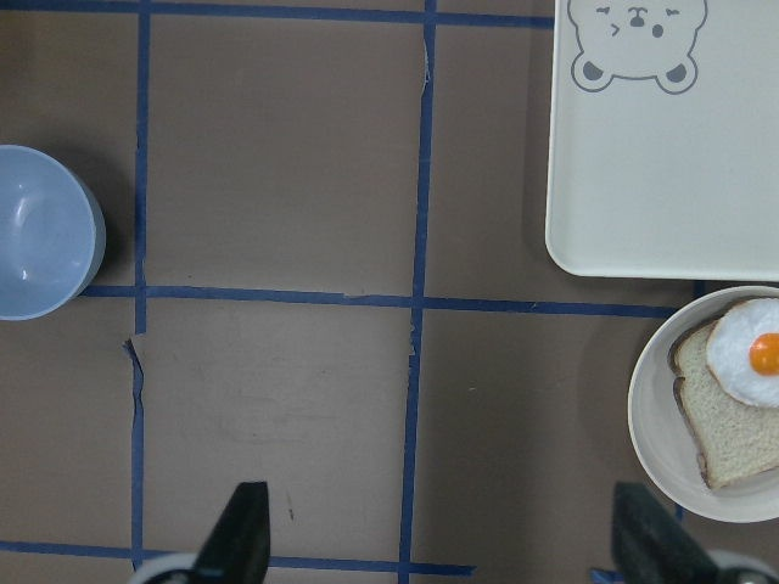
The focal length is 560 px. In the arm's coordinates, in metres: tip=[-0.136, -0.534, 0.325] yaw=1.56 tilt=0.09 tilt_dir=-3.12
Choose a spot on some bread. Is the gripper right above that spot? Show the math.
Bread: at (734, 432)
Where the gripper would land: (411, 350)
Error right in the image ≈ 0.270 m
Error up in the image ≈ -0.071 m
Image right, in the arm's axes = (cos(yaw), sin(yaw)) = (cos(1.56), sin(1.56)) = (0.011, 1.000)
Image up, in the arm's axes = (-sin(yaw), cos(yaw)) = (-1.000, 0.011)
Move = error right × image right + error up × image up = 0.270 × (0.011, 1.000) + (-0.071) × (-1.000, 0.011) = (0.074, 0.269) m
Target = tip + move = (-0.136, -0.534) + (0.074, 0.269) = (-0.062, -0.265) m
Distance to move = √(0.074² + 0.269²) = 0.279 m
Lined up (within 0.02 m)? 0.279 ≥ 0.02, so no
